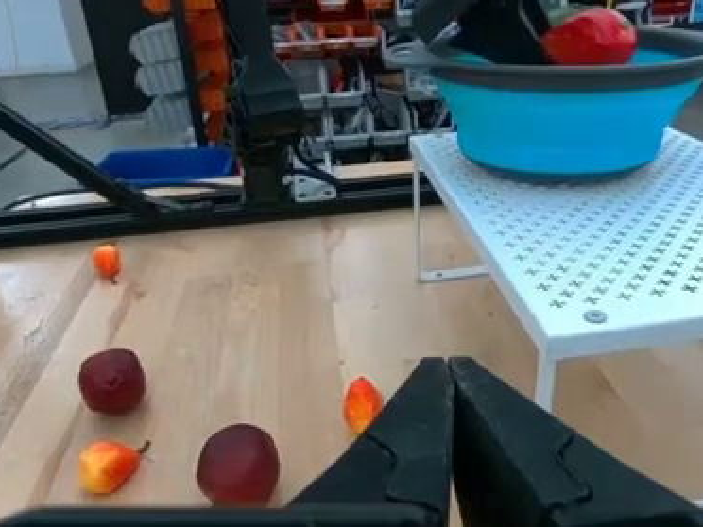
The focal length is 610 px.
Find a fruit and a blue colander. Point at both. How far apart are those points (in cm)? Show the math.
Fruit: pixel (237, 461), depth ≈ 33.8 cm
Blue colander: pixel (556, 121), depth ≈ 36.2 cm
Difference in the image plane ≈ 26.8 cm
Depth difference = 36.2 - 33.8 = 2.4 cm
Straight-line distance = sqrt(difference in the image plane^2 + depth difference^2) = sqrt(26.8^2 + 2.4^2) = 26.9 cm
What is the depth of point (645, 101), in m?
0.357
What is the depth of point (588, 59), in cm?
39.8
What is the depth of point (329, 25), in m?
2.237
